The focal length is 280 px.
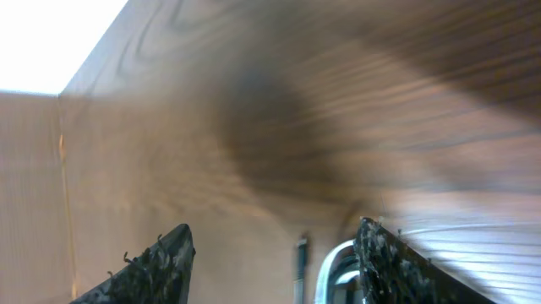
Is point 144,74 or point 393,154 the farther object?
point 144,74

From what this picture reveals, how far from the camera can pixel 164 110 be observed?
379 millimetres

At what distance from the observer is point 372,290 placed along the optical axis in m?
0.068

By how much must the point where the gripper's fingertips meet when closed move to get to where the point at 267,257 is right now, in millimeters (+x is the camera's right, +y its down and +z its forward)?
(0, 67, 164)

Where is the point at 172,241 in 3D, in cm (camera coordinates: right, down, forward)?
(-2.9, 2.8, 8.3)

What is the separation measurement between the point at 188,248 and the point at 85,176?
0.723 m

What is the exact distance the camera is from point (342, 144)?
199 millimetres

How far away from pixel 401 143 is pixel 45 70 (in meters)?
0.833

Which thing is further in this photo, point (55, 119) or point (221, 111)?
point (55, 119)

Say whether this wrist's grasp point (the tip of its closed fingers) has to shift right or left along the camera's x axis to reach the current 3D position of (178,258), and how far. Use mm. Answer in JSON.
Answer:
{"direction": "left", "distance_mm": 27}

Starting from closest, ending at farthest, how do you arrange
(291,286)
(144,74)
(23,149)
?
(291,286)
(144,74)
(23,149)

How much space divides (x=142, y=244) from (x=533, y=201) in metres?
0.490

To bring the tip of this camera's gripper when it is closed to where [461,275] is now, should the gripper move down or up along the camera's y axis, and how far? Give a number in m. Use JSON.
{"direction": "down", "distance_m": 0.036}

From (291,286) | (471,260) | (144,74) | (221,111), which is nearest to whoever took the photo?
(471,260)

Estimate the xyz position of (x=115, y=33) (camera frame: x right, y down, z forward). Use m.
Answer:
(-0.275, -0.211, 0.489)

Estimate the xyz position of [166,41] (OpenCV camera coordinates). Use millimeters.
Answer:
(-135, -146, 366)

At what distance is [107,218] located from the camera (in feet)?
1.891

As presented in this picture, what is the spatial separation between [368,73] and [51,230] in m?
0.981

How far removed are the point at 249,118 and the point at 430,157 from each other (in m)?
0.158

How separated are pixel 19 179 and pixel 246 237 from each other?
831 mm

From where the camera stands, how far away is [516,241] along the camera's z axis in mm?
137

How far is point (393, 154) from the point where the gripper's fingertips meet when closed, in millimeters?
119

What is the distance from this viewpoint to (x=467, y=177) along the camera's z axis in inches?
5.88

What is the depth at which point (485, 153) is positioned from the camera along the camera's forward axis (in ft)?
0.471

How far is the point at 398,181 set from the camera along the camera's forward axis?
0.174 metres

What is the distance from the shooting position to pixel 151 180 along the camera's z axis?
0.419 metres
